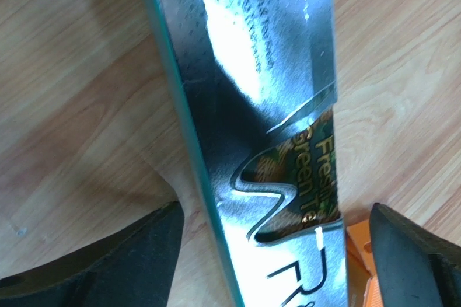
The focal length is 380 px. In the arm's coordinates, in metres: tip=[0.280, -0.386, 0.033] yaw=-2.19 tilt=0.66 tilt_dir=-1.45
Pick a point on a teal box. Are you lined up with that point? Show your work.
Teal box: at (266, 83)
Where the gripper would land if it went straight down: (275, 214)
Error right in the image ≈ -0.015 m
Error up in the image ≈ 0.058 m
Image right, in the arm's axes = (cos(yaw), sin(yaw)) = (cos(-2.19), sin(-2.19)) = (-0.580, -0.814)
Image up, in the arm's axes = (-sin(yaw), cos(yaw)) = (0.814, -0.580)
Move = error right × image right + error up × image up = -0.015 × (-0.580, -0.814) + 0.058 × (0.814, -0.580) = (0.056, -0.021) m
Goal = tip + move = (0.280, -0.386) + (0.056, -0.021) = (0.336, -0.407) m
Length of the move = √(0.056² + (-0.021)²) = 0.060 m
Lined up (within 0.02 m)? 0.060 ≥ 0.02, so no
